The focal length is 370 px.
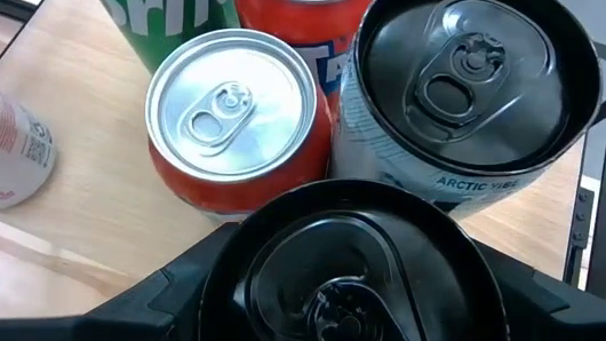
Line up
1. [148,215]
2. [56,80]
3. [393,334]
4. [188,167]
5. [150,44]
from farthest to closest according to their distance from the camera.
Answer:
[56,80], [148,215], [150,44], [188,167], [393,334]

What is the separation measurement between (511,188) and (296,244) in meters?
0.05

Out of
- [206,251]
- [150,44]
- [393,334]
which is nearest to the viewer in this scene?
[393,334]

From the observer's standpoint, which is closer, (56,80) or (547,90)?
(547,90)

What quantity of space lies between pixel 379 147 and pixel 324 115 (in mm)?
46

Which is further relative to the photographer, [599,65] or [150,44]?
[150,44]

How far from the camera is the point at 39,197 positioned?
23.4 centimetres

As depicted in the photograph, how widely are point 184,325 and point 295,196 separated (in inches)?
1.20

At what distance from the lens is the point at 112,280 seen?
35.8 centimetres

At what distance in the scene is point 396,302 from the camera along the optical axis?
0.07m

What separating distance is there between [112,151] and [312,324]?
224 mm

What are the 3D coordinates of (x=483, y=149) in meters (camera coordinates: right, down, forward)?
(0.037, -0.004, 0.075)

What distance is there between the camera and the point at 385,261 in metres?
0.07

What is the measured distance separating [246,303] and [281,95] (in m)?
0.07

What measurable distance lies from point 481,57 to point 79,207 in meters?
0.24

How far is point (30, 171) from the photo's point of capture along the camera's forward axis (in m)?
0.22

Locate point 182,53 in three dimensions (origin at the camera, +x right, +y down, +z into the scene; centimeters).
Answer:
(-4.0, -3.9, 12.4)

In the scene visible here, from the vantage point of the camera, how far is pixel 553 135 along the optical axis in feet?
0.25

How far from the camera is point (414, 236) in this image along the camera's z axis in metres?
0.07

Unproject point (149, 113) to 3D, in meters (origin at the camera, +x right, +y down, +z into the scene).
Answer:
(-0.048, -0.018, 0.117)

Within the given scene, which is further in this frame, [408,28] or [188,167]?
[188,167]

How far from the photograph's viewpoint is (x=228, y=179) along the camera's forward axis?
0.360 feet

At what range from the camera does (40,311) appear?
0.35 metres
